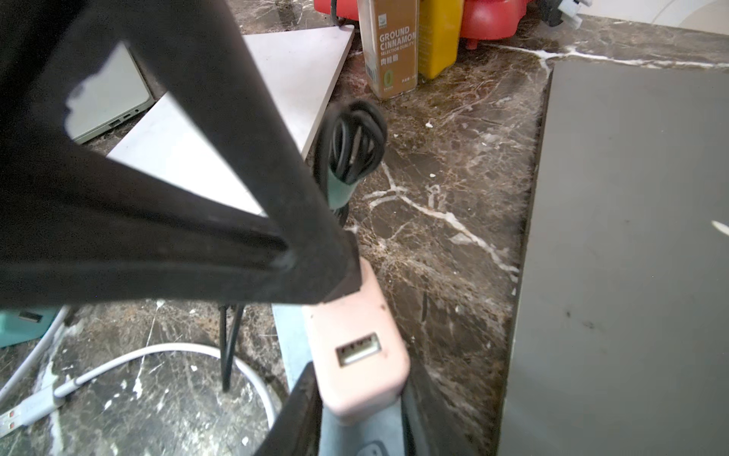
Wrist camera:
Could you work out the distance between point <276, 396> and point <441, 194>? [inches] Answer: 6.2 inches
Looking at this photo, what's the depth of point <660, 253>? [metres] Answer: 0.132 metres
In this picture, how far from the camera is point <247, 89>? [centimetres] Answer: 3.3 centimetres
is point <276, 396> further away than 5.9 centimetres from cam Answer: yes
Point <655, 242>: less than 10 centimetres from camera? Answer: no
